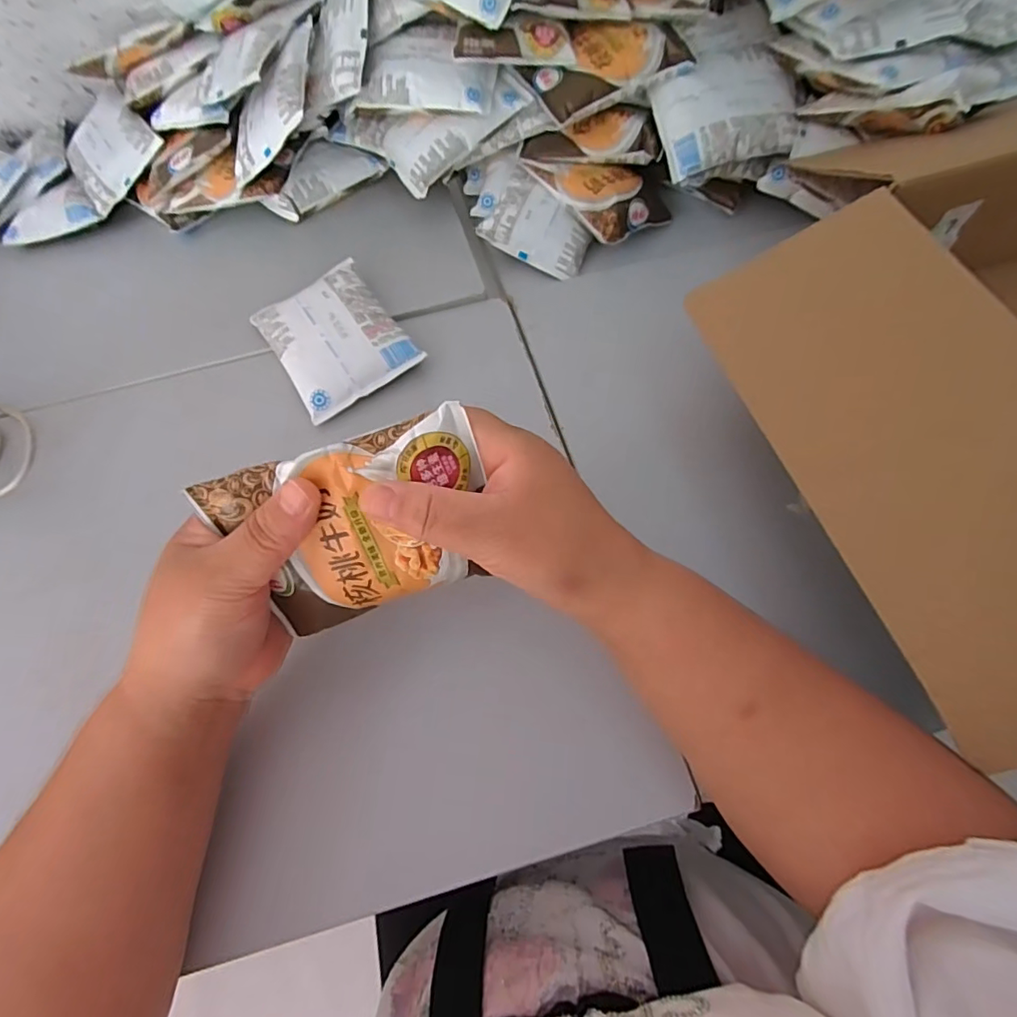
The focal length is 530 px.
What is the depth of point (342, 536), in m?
0.244
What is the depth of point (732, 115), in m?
0.422
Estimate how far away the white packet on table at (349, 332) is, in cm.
41.9
